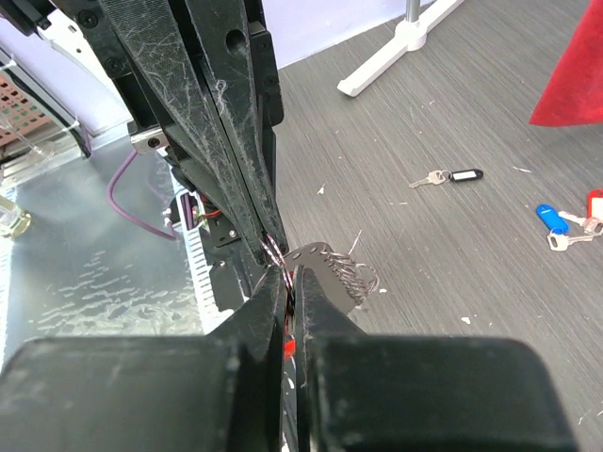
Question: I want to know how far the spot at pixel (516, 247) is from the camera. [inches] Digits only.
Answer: 18.8

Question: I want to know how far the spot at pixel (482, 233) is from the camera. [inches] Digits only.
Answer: 19.6

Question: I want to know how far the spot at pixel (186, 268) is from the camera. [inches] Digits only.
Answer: 22.9

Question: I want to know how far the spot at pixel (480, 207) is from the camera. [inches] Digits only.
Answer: 20.3

